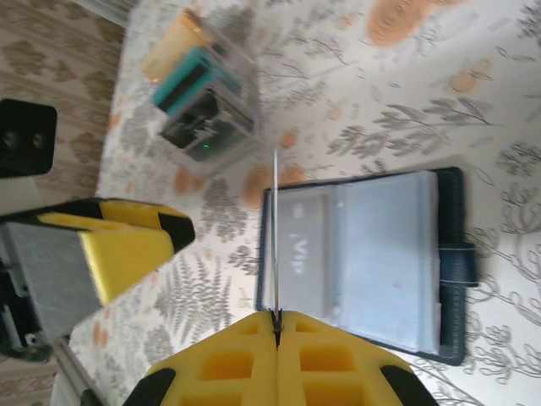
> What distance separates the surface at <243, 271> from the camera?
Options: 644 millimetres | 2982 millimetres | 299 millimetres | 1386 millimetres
299 millimetres
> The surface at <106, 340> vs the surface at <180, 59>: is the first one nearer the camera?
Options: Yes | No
No
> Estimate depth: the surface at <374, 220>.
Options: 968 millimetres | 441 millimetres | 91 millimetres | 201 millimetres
201 millimetres
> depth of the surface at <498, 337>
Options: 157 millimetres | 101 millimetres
157 millimetres
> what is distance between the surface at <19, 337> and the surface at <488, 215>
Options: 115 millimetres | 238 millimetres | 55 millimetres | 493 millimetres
238 millimetres
